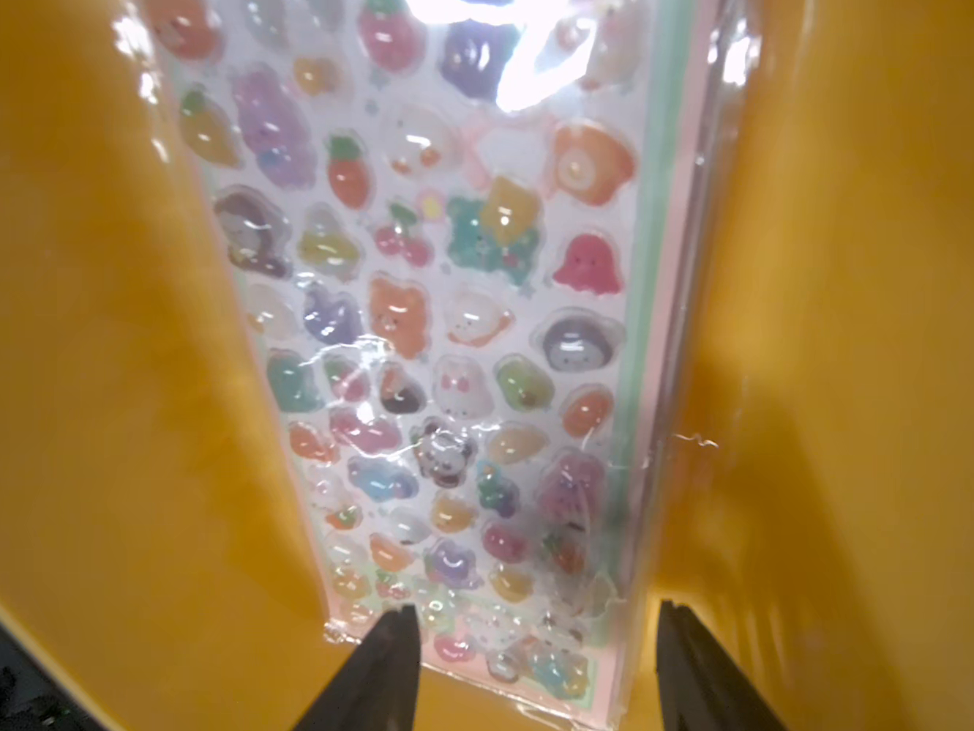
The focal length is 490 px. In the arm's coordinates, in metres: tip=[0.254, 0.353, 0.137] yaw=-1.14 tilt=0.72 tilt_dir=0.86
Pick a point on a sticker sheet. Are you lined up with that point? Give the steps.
Sticker sheet: pixel (440, 280)
Where the gripper would land if lowered straight down: (581, 595)
Gap right in the image ≈ -0.012 m
Gap up in the image ≈ 0.062 m
Image right, in the arm's axes = (cos(yaw), sin(yaw)) = (cos(-1.14), sin(-1.14)) = (0.418, -0.909)
Image up, in the arm's axes = (-sin(yaw), cos(yaw)) = (0.909, 0.418)
Move = gap right × image right + gap up × image up = -0.012 × (0.418, -0.909) + 0.062 × (0.909, 0.418) = (0.051, 0.037) m
Goal = tip + move = (0.254, 0.353) + (0.051, 0.037) = (0.305, 0.390) m
Distance to move = √(0.051² + 0.037²) = 0.063 m
Lined up (within 0.02 m)? 0.063 ≥ 0.02, so no
